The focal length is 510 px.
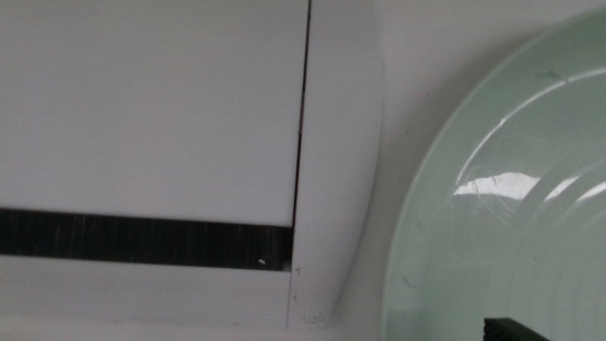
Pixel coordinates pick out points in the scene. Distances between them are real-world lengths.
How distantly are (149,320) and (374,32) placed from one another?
125 millimetres

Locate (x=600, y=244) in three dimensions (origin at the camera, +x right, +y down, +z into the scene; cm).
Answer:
(10.6, 2.7, 17.8)

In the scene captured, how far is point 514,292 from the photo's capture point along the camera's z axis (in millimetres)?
177

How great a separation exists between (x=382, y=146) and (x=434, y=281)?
2.01 inches

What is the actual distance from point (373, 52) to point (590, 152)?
8.6 centimetres

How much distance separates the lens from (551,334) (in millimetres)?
174

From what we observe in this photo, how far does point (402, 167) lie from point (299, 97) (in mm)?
44

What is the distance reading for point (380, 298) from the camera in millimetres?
177

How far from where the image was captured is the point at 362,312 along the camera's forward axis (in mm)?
177

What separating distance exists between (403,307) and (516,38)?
10.3 cm

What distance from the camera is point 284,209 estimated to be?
178mm

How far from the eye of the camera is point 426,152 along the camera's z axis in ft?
0.59

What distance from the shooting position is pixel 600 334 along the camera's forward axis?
0.17m

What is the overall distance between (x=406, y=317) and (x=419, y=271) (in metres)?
0.02

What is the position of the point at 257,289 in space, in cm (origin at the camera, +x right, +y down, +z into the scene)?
(-1.6, 4.1, 17.7)

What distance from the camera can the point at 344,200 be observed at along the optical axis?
17.8 centimetres

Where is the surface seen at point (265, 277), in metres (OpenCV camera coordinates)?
(-0.013, 0.037, 0.177)

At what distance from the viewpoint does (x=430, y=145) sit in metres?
0.18
